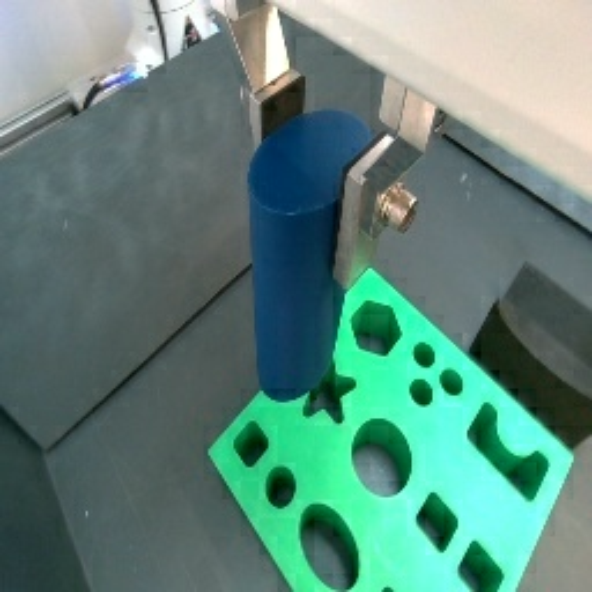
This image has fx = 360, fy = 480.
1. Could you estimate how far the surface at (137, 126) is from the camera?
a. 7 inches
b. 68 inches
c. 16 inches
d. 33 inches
c.
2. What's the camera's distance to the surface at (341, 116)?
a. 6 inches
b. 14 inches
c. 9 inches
a.
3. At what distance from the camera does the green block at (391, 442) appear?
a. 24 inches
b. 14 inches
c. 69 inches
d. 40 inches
b.
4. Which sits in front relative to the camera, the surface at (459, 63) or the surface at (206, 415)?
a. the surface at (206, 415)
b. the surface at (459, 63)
b.
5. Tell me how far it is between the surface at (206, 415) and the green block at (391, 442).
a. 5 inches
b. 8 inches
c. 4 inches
b.
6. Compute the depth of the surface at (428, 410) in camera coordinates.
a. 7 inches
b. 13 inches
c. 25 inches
b.
